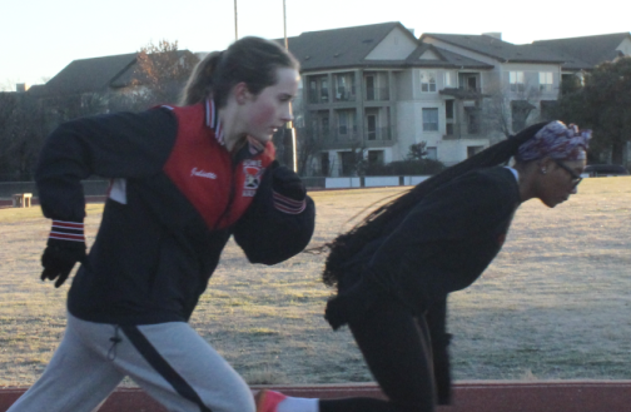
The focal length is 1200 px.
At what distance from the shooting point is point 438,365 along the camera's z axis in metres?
5.06

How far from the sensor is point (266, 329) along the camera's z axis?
443 inches

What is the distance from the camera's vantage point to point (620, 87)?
54467 mm

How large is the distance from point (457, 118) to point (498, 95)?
2805 mm

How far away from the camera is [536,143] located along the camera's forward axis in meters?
4.88

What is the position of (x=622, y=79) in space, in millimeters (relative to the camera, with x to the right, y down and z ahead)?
(13520, -5636, 54589)

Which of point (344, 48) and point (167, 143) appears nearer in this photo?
point (167, 143)

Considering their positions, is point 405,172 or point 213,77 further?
point 405,172

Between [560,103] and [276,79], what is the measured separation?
182ft

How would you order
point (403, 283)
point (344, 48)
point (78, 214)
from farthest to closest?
point (344, 48)
point (403, 283)
point (78, 214)

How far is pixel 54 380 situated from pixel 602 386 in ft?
16.1

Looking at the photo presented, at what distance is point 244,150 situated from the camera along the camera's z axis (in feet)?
12.9

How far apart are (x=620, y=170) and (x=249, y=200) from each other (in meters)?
50.8

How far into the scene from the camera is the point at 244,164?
12.8ft

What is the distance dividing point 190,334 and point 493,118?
6735 centimetres

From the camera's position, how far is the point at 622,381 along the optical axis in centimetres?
812

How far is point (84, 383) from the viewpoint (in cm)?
388

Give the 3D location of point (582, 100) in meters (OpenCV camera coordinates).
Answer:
(11.97, -4.78, 55.45)

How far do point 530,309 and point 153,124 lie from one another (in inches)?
359

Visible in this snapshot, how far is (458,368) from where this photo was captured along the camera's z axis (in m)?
8.90

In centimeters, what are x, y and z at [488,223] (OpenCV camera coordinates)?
(65, 6, 461)

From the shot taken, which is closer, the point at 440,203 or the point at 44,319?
the point at 440,203

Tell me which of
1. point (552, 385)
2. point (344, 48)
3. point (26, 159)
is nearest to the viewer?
point (552, 385)
